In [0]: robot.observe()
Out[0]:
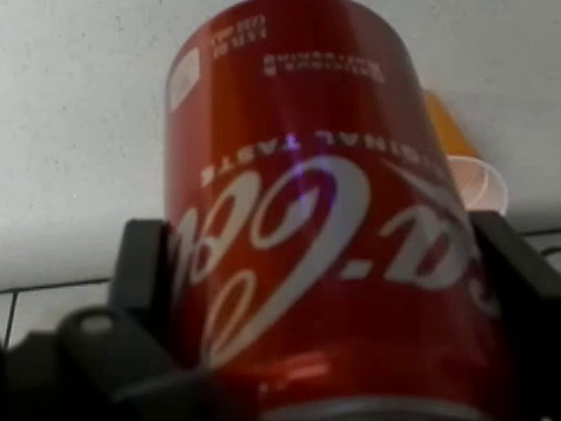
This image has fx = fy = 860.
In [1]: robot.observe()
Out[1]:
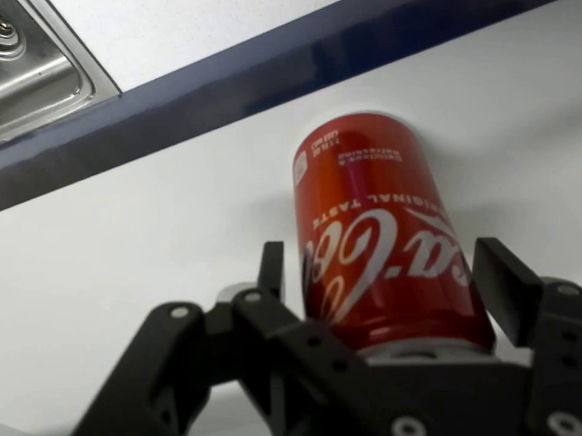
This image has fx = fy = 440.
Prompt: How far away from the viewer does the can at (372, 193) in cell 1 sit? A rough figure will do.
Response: 15 cm

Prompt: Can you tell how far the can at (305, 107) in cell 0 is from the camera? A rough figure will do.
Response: 15 cm

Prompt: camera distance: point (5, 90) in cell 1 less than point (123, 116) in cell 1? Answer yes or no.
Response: no

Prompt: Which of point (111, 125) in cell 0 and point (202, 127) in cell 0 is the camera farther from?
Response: point (111, 125) in cell 0

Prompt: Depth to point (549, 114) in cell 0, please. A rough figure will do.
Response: 74 cm

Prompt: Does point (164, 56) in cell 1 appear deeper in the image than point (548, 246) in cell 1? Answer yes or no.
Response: yes

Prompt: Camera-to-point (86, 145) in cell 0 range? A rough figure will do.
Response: 71 cm

